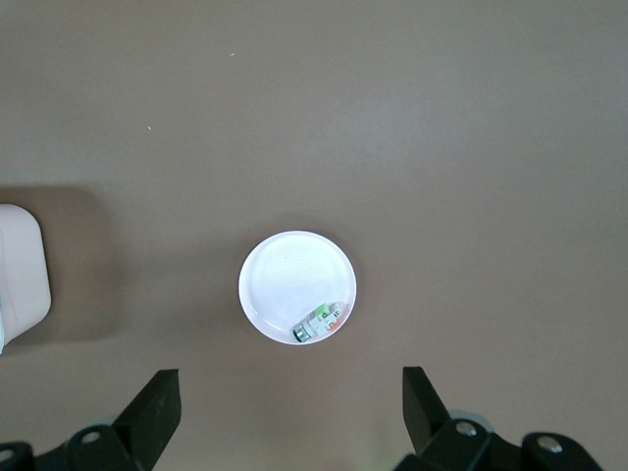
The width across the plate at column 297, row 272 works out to 0.184 m.
